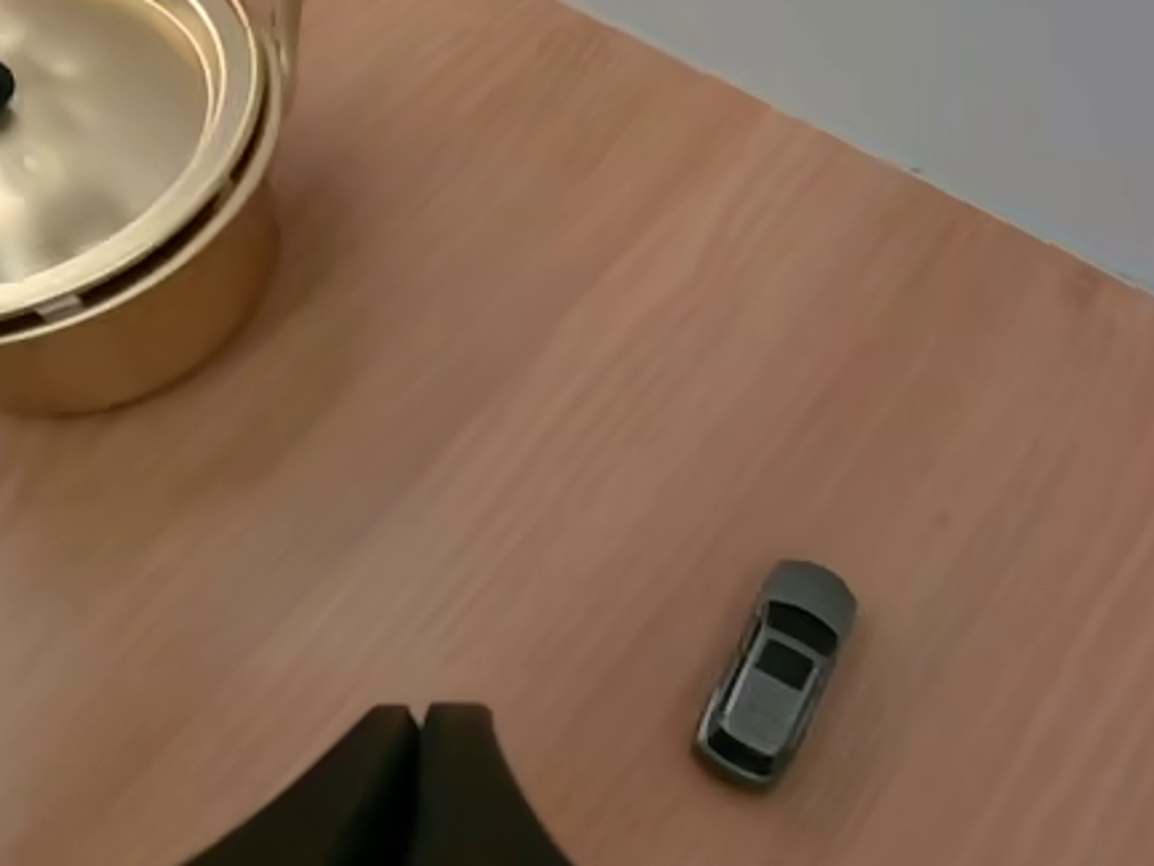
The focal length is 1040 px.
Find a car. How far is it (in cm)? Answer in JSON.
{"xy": [759, 709], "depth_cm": 27.0}
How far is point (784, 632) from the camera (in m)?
0.28
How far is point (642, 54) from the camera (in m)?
0.42
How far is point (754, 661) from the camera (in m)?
0.28
